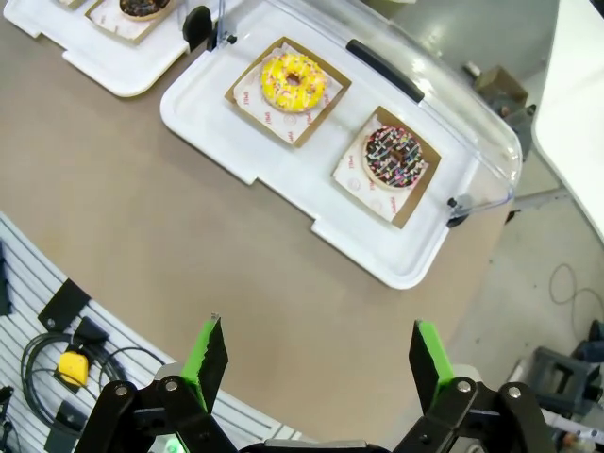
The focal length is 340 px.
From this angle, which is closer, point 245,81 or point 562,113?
point 245,81

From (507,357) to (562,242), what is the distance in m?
0.81

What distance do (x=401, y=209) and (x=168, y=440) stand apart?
575 millimetres

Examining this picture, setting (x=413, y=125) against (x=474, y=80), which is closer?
(x=413, y=125)

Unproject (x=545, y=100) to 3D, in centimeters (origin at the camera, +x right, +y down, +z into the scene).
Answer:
(60.8, -33.8, 66.4)

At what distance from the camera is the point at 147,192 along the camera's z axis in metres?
0.44

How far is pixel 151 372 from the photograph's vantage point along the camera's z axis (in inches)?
21.67

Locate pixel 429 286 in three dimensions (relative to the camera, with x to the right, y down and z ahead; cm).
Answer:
(20.3, 8.2, 52.1)

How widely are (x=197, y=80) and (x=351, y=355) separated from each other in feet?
1.51

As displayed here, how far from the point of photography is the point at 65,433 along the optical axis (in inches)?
18.54

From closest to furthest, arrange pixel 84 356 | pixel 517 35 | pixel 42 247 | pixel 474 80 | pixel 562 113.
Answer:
pixel 42 247, pixel 84 356, pixel 562 113, pixel 474 80, pixel 517 35

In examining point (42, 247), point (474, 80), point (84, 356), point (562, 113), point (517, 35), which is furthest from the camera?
point (517, 35)

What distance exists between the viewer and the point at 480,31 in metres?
1.77

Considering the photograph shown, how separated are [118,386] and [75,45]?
577 millimetres

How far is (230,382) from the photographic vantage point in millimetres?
444

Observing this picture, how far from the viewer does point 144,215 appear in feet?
1.43

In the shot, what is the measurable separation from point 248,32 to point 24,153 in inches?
15.79

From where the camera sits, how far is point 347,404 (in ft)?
1.57

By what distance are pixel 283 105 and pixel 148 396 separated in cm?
43.1

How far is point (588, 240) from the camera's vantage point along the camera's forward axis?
1.79 meters

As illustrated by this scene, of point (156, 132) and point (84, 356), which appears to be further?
point (84, 356)

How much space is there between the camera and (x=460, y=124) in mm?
340

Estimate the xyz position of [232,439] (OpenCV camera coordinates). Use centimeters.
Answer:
(-13.5, 39.3, 57.3)
